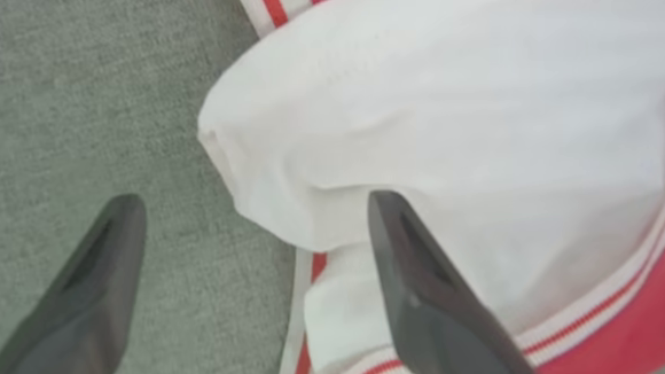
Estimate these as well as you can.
<question>Compute the norm of the vector from the point at 224,1 to the point at 411,10. Report lengths in cm. Roughly is fine.</question>
<answer>5 centimetres</answer>
<question>Compute the norm of the vector from the point at 202,220 to the point at 643,51. Report lengths in cm. Roughly is fine.</question>
<answer>14 centimetres</answer>
<question>Compute the norm of the vector from the point at 312,202 to the folded white sleeve at 499,95. Report lengths in cm. Roughly is fine.</question>
<answer>6 centimetres</answer>
<question>Compute the norm of the vector from the point at 30,137 to the point at 195,168. Report lengths in cm. Roughly is fine.</question>
<answer>5 centimetres</answer>
<question>What's the camera-distance offset of the point at 643,51 beyond the point at 224,1, in cm? Roughly is fine.</question>
<answer>3 centimetres</answer>
<question>What's the depth of the point at 202,220 in this frame, in cm? Roughly is fine.</question>
<answer>16 centimetres</answer>
